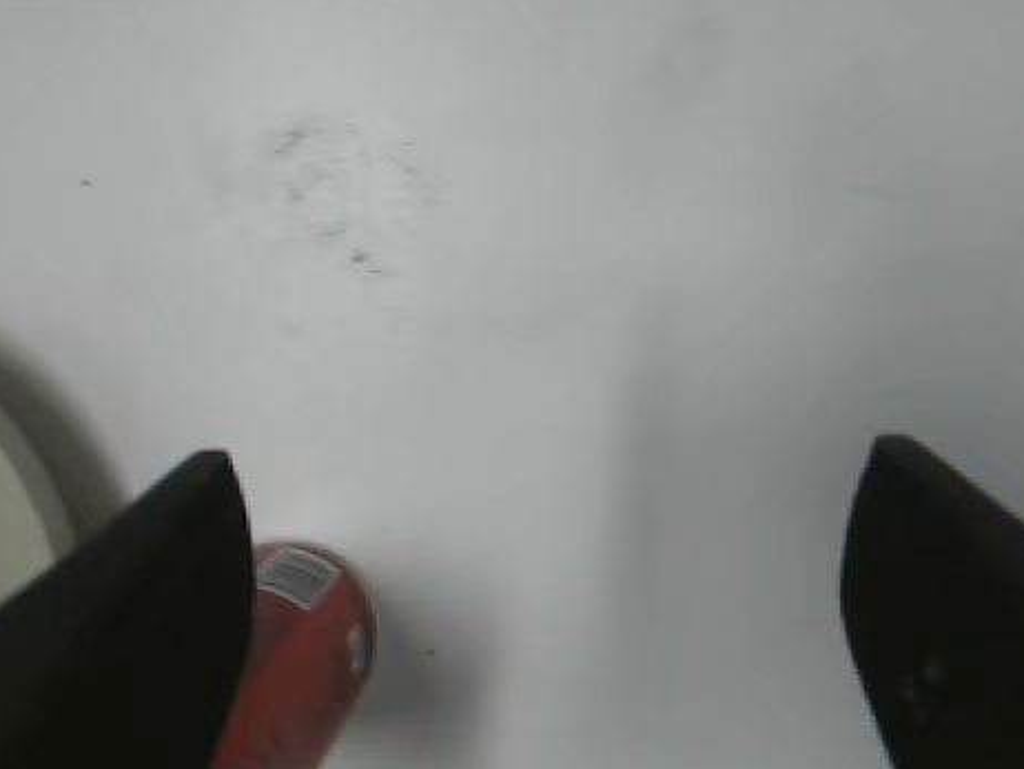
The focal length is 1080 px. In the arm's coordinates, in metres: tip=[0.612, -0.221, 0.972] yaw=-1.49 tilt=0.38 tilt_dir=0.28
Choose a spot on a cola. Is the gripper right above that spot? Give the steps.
Cola: at (282, 714)
Spot straight below the gripper: (591, 356)
Gap right in the picture ~ -0.070 m
Gap up in the picture ~ -0.078 m
Picture right, in the arm's axes = (cos(yaw), sin(yaw)) = (cos(-1.49), sin(-1.49)) = (0.081, -0.997)
Picture up, in the arm's axes = (-sin(yaw), cos(yaw)) = (0.997, 0.081)
Move = gap right * picture right + gap up * picture up = -0.070 * (0.081, -0.997) + (-0.078) * (0.997, 0.081) = (-0.083, 0.063) m
New position = tip + move = (0.612, -0.221) + (-0.083, 0.063) = (0.529, -0.158) m
Length of the move = sqrt((-0.083)**2 + 0.063**2) = 0.104 m
Lined up (within 0.02 m)? 0.104 >= 0.02, so no
